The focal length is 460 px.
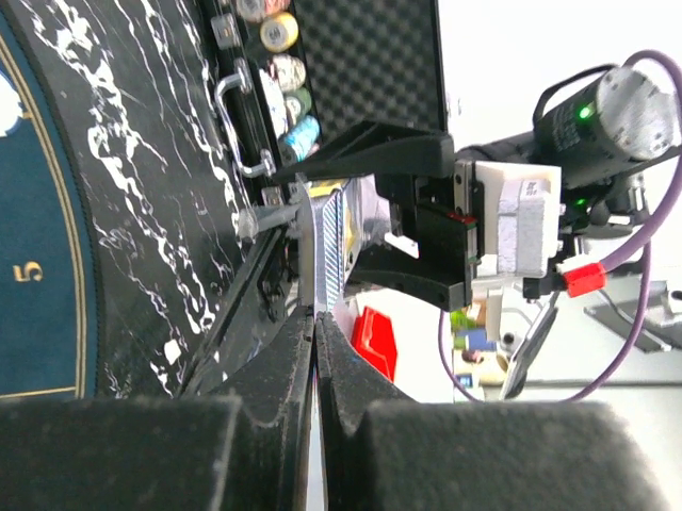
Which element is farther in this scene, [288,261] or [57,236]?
[288,261]

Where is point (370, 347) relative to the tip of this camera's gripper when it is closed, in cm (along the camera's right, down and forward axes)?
(7.5, 19.1, 90.3)

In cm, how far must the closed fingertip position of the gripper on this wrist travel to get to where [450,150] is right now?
14.8

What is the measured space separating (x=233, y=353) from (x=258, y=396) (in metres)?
0.45

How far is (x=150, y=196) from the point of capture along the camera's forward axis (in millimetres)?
375

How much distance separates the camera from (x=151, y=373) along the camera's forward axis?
0.36 meters

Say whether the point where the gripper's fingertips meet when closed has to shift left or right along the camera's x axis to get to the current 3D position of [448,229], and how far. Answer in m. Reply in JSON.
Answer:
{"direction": "right", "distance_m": 0.076}

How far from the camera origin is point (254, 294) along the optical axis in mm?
562

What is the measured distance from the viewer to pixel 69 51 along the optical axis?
29.8 centimetres

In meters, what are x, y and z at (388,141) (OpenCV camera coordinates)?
(0.031, -0.075, 0.303)

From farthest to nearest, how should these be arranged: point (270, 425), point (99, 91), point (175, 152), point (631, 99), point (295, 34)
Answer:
point (295, 34) → point (175, 152) → point (99, 91) → point (631, 99) → point (270, 425)

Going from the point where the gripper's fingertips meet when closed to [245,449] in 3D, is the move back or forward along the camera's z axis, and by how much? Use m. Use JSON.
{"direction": "back", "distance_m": 0.109}

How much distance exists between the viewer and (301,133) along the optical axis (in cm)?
65.8

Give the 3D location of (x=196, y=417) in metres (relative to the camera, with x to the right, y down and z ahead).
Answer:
(-0.010, 0.012, 0.032)

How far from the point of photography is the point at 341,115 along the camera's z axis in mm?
752

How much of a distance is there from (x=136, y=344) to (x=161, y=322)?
3.5 centimetres

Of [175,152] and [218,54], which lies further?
[218,54]

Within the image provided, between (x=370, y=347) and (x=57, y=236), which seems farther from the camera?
(x=370, y=347)

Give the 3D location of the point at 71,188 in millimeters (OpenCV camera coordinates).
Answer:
(-172, -43, 286)

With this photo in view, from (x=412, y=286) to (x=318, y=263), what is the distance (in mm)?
91

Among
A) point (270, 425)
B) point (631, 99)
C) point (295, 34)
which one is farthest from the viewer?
point (295, 34)

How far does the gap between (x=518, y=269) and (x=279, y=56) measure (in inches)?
19.88

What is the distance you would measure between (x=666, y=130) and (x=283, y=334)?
27.1 cm

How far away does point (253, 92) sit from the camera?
51.4 cm

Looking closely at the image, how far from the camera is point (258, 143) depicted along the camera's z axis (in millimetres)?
546

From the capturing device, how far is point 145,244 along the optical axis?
0.36 metres

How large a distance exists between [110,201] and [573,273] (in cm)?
30.6
